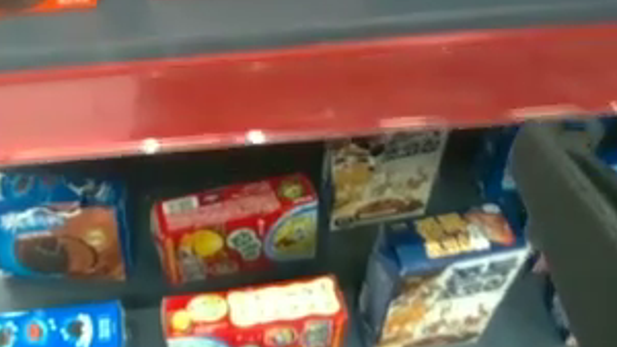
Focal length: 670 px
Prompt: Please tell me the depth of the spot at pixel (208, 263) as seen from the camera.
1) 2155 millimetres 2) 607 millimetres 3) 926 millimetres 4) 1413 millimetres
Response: 2)

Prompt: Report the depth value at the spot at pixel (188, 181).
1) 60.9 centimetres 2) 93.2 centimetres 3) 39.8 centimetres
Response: 1)

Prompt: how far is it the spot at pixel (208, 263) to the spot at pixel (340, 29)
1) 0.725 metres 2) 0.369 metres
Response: 2)

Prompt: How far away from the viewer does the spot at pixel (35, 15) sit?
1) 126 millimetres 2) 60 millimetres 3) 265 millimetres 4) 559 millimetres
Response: 3)

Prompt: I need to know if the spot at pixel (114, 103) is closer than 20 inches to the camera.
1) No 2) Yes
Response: 2)

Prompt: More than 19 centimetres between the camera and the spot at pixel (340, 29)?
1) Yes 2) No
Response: 1)

